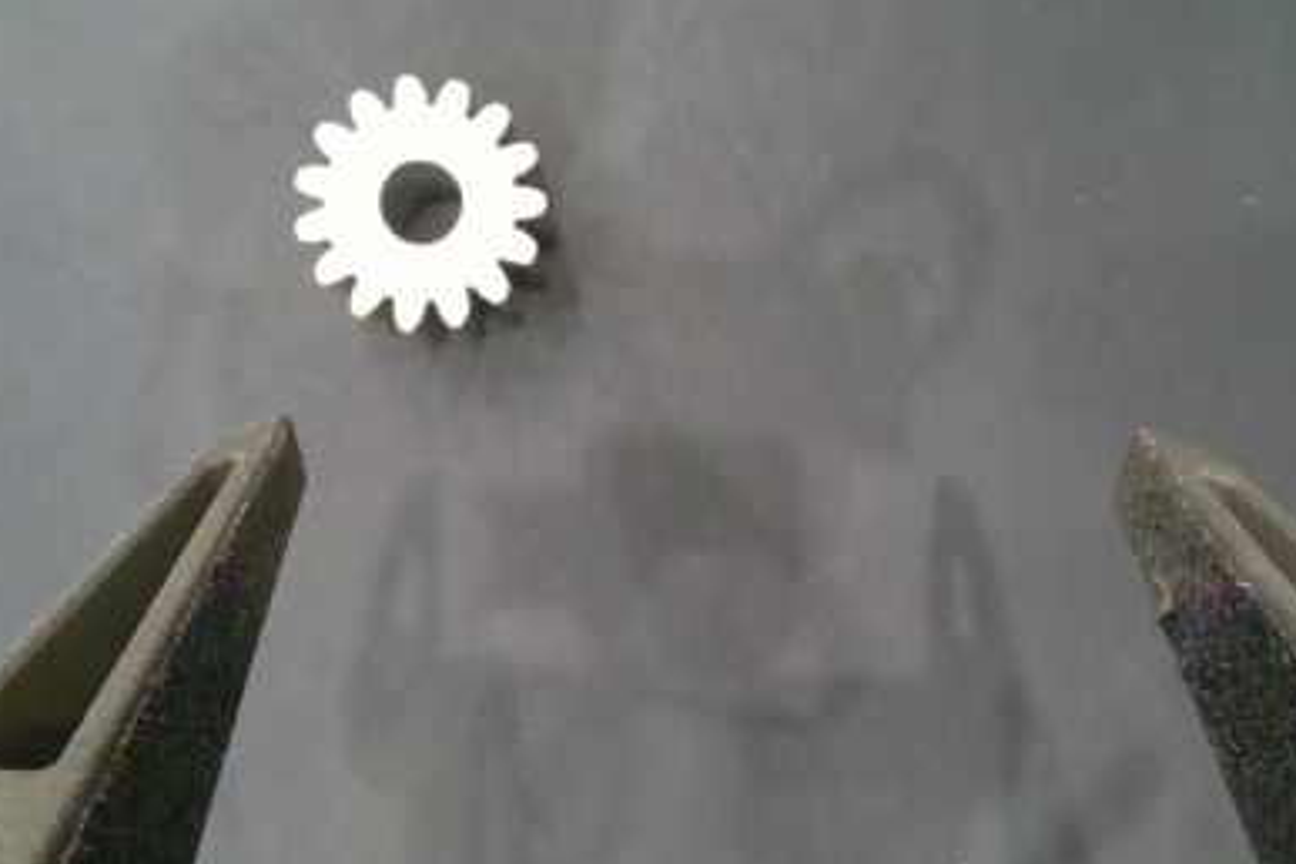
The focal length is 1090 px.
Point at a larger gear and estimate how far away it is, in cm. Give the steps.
Location: (430, 209)
Edges: (420, 85), (420, 323)
Span in pixels = 323 - 85 = 238 px
True span ≈ 4.1 cm
Depth = focal length × true span / span in pixels = 1090 × 4.1 / 238 = 18.8 cm
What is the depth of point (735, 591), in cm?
21.2
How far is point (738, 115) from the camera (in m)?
0.209
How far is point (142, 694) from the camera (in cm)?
8.3
